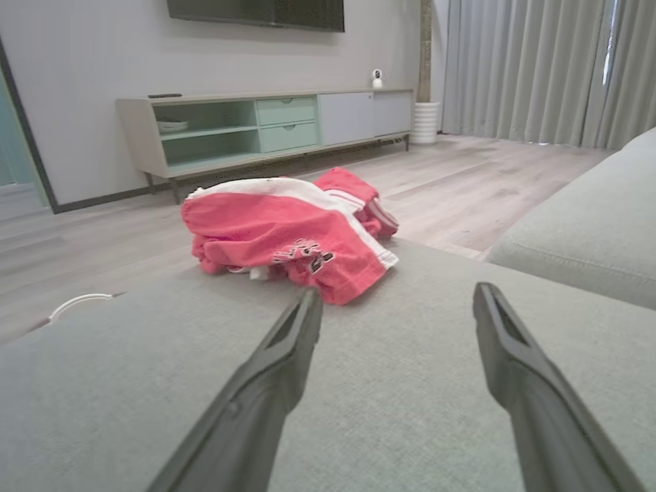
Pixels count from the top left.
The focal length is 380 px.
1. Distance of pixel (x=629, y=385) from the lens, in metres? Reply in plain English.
In camera coordinates, pixel (x=629, y=385) has a depth of 0.211 metres.
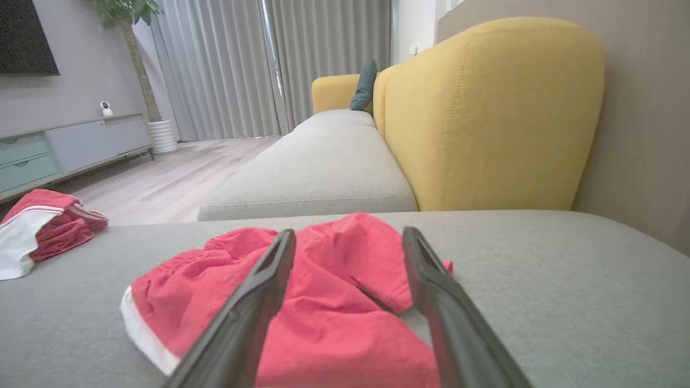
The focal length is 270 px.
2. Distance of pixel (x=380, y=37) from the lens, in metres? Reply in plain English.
In camera coordinates, pixel (x=380, y=37) has a depth of 3.253 metres.
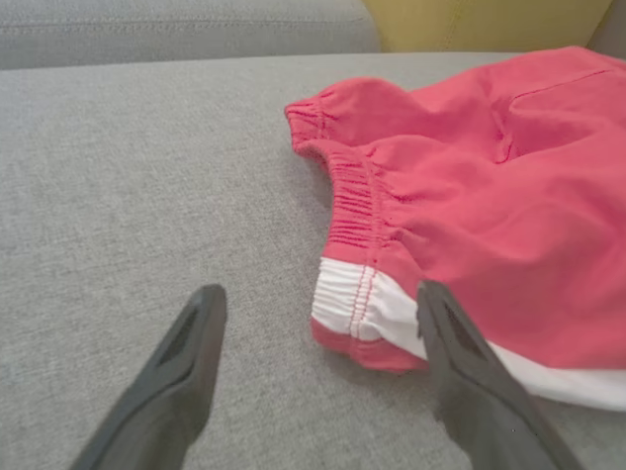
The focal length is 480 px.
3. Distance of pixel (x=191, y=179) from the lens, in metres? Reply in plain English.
In camera coordinates, pixel (x=191, y=179) has a depth of 0.219 metres.
